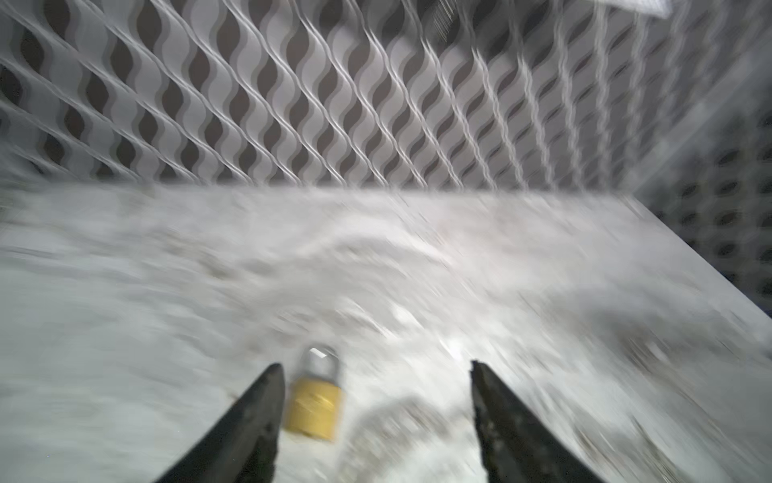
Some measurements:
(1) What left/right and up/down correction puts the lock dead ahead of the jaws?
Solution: Left: 5.6 centimetres, down: 15.5 centimetres
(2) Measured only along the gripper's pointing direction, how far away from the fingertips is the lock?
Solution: Approximately 9.1 centimetres
